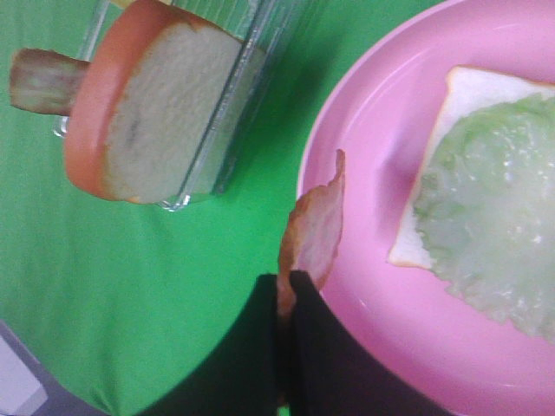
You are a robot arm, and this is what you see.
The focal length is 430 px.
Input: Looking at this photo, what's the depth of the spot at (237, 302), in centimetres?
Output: The spot at (237, 302) sits about 31 centimetres away.
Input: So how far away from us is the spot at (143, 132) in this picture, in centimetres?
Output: Looks like 22 centimetres.
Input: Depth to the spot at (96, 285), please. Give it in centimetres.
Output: Somewhere near 37 centimetres.
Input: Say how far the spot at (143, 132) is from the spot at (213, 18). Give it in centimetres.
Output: 15 centimetres or so.
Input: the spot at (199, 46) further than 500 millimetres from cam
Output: no
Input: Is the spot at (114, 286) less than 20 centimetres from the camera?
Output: no
